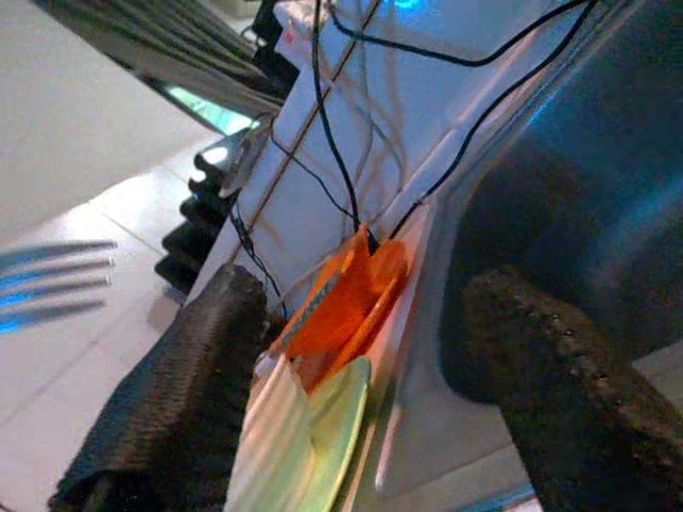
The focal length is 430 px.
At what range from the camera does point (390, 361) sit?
1.020 feet

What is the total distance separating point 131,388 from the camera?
63 mm

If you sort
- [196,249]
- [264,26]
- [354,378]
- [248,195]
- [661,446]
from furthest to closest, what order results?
1. [196,249]
2. [248,195]
3. [264,26]
4. [354,378]
5. [661,446]

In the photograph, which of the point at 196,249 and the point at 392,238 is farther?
the point at 196,249

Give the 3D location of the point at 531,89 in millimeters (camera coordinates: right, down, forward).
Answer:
(192, -161, 427)

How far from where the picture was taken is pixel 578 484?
6.4 cm

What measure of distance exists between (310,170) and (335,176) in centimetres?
3.9

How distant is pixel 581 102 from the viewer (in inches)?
14.69

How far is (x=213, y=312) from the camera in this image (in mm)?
77

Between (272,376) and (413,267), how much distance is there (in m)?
0.207

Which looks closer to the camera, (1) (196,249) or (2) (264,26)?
(2) (264,26)

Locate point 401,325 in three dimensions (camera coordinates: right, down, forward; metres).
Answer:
(0.048, 0.064, 0.347)

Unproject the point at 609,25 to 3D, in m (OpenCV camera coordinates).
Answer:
(0.223, -0.186, 0.352)

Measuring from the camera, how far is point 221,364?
0.231 feet

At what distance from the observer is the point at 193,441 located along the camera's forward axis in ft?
0.199

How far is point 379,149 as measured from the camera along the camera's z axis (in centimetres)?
56.6

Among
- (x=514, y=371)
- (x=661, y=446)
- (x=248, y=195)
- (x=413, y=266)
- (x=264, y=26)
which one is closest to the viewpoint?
(x=661, y=446)

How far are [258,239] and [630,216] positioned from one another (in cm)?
52.3

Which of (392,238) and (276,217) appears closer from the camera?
(392,238)

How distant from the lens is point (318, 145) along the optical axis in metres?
0.575

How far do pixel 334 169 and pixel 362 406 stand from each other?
39.0 centimetres

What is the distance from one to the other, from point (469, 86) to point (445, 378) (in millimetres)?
368

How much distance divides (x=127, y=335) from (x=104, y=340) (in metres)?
0.042
